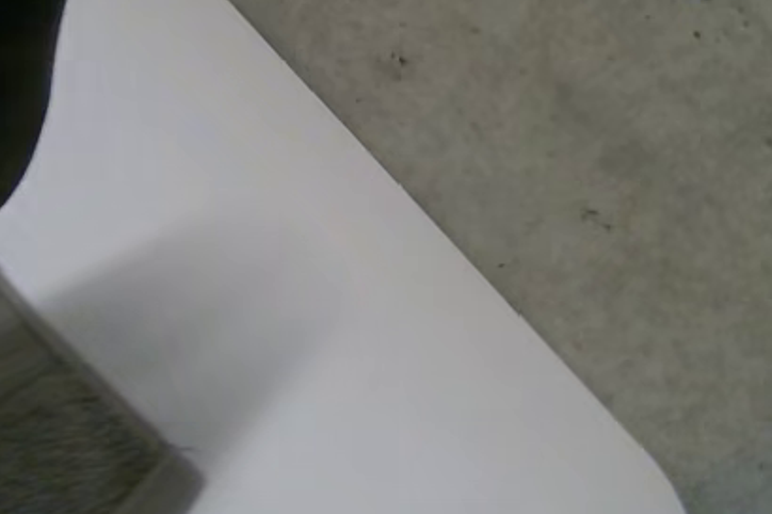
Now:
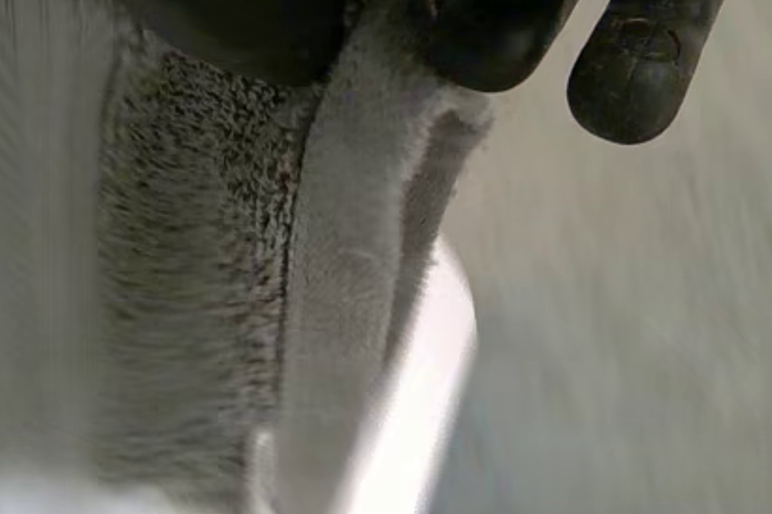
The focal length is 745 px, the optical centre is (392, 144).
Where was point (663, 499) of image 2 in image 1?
out of view
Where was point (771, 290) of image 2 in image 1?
out of view
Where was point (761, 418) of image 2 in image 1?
out of view
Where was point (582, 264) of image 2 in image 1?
out of view
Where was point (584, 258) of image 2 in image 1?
out of view
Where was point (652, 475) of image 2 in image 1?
out of view
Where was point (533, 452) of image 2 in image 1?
out of view
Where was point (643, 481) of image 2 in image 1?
out of view
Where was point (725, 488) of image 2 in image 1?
out of view
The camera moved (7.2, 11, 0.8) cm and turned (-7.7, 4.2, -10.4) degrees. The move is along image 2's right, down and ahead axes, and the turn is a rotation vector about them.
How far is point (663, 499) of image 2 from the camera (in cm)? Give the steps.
Same point in image 1: out of view, so can't triangulate
Depth ≈ 69.7 cm
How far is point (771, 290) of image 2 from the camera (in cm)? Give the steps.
Same point in image 1: out of view, so can't triangulate
Depth ≈ 61.4 cm
